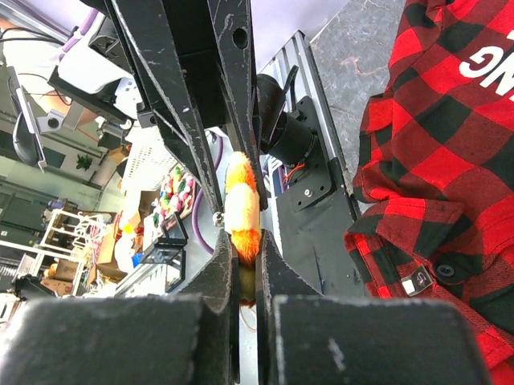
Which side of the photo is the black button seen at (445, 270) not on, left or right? left
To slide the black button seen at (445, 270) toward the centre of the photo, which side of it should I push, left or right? right
